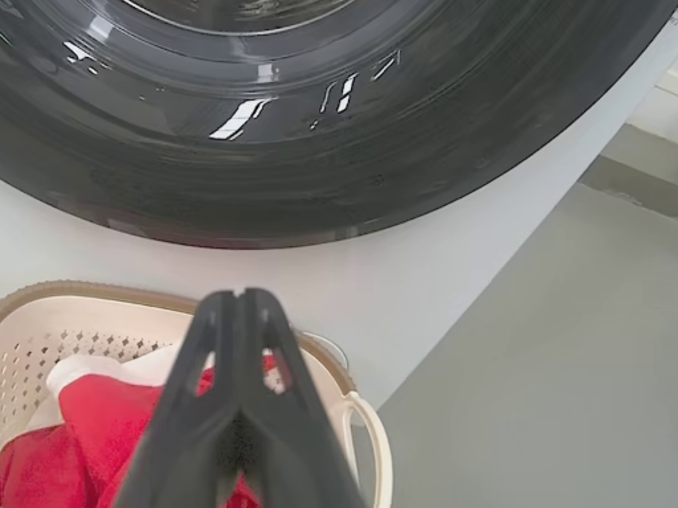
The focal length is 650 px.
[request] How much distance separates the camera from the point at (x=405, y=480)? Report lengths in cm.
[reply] 65.1 centimetres
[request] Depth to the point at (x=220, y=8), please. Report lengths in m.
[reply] 0.390 metres
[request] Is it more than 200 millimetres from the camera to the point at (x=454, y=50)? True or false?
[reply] true
